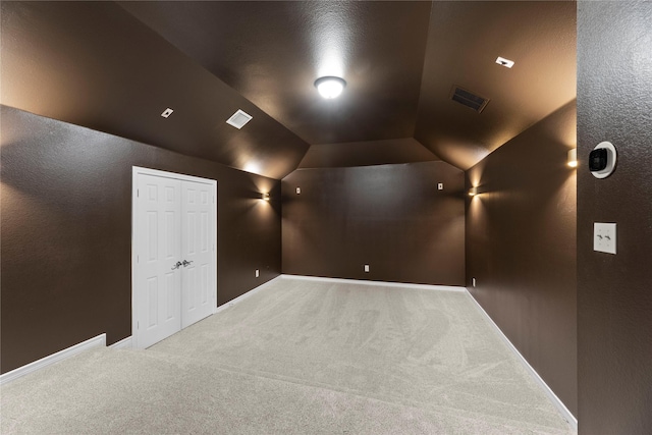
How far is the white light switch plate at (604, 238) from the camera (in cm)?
101.1
